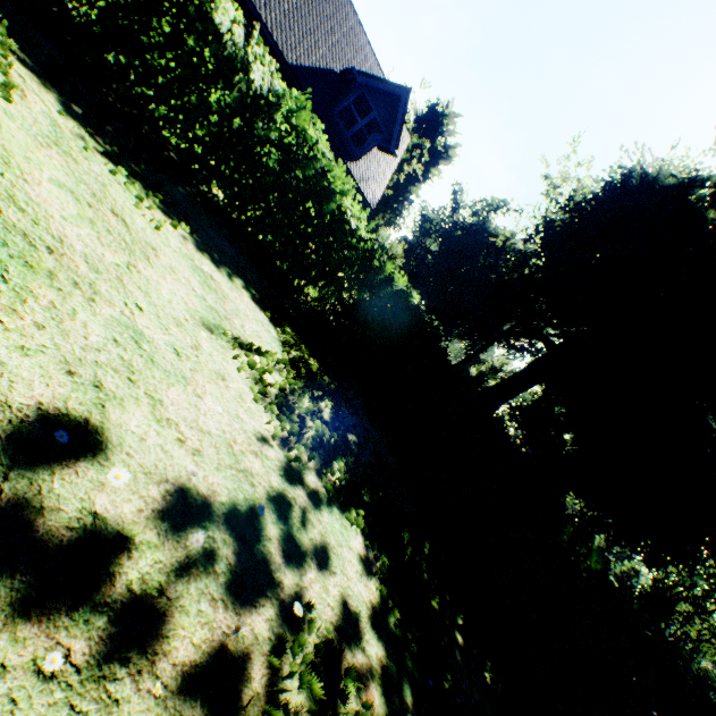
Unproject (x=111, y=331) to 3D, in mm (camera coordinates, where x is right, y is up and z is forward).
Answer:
(-1664, 175, 2447)

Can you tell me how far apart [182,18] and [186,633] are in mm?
7086

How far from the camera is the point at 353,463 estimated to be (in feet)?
16.8

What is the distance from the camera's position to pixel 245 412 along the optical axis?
3.36 m

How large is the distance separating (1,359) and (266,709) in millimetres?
2144

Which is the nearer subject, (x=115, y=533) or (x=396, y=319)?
(x=115, y=533)

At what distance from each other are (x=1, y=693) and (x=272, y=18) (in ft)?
55.9

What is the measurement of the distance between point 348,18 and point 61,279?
20.1m

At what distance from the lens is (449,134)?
48712 mm

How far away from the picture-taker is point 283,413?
13.3 ft

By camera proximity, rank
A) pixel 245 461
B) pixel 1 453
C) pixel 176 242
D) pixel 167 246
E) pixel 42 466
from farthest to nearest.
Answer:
pixel 176 242 → pixel 167 246 → pixel 245 461 → pixel 42 466 → pixel 1 453

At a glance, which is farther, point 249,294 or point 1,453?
point 249,294

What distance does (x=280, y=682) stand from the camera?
198 cm

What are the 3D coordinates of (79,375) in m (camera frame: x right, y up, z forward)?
(-1.57, -0.10, 2.05)

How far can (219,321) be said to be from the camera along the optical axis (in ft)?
13.3

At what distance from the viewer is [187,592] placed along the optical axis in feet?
6.00

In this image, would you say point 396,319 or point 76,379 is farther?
point 396,319

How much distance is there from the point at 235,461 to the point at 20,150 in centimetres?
288

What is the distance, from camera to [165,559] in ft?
6.01

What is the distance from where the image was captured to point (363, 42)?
55.5 feet

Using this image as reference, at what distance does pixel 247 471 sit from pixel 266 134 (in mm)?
5536

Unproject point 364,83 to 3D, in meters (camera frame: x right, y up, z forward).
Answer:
(0.25, 10.35, 13.68)

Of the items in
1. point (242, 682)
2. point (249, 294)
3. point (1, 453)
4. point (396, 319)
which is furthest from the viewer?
point (396, 319)
